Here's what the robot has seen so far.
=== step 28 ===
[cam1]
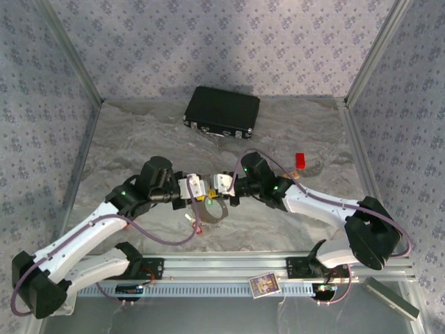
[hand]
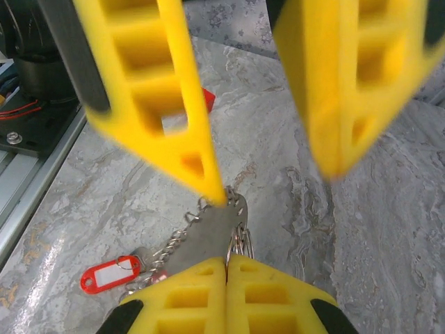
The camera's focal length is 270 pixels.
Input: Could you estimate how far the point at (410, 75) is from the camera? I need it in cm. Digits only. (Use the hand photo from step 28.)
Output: 6.2
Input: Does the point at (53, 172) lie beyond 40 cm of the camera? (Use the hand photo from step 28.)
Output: no
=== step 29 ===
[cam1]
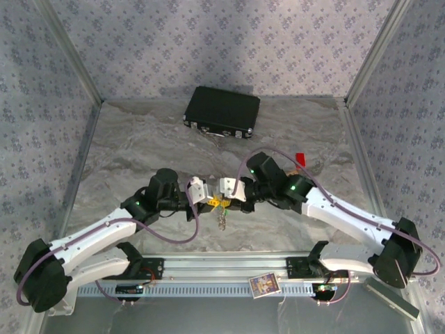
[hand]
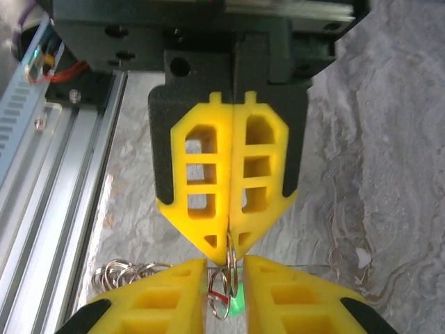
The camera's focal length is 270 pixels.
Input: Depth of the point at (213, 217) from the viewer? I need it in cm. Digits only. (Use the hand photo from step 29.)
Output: 9.6
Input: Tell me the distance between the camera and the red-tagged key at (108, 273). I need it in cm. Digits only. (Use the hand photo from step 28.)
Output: 23.3
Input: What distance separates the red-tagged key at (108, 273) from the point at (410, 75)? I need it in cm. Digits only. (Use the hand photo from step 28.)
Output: 25.0
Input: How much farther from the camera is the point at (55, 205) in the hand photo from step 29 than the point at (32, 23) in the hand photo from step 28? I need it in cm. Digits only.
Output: 3.8
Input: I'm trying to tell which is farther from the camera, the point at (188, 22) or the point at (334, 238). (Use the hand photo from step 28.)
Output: point at (188, 22)
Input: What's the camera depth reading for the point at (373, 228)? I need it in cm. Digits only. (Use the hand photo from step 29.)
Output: 31.8
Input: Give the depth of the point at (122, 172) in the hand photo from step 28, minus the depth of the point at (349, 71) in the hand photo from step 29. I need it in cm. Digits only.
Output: -12.9
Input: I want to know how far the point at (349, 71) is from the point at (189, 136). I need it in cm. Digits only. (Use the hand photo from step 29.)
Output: 42.7
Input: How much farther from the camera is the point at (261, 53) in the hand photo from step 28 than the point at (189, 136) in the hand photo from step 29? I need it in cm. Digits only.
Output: 50.1
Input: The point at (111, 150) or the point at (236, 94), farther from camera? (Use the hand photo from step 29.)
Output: point at (111, 150)
